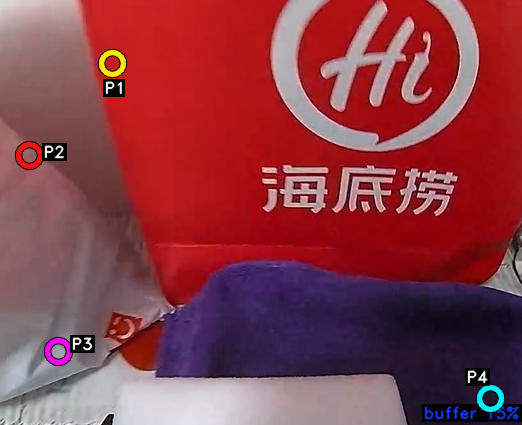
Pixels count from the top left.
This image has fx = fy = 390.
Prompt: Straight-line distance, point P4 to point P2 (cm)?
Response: 28.3

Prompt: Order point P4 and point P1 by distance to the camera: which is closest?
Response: point P1

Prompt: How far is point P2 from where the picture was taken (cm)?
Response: 16.7

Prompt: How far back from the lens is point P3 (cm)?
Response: 17.6

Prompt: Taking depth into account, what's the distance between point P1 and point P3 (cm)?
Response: 14.3

